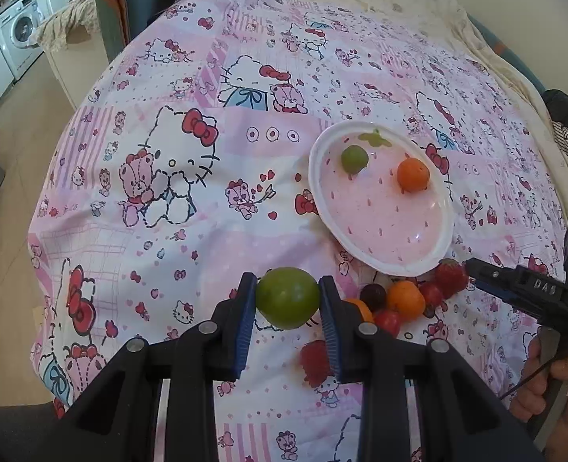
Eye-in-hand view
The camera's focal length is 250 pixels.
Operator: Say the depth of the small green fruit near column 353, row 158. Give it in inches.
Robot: 10.2 in.
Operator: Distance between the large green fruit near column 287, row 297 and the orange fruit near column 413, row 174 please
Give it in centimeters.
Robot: 24.0 cm.
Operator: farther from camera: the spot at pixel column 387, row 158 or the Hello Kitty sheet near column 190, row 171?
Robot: The spot at pixel column 387, row 158.
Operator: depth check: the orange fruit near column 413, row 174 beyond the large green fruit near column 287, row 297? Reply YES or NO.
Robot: YES.
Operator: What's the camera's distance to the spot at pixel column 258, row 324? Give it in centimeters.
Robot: 18.9 cm.
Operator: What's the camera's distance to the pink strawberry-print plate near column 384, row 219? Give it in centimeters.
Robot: 26.4 cm.
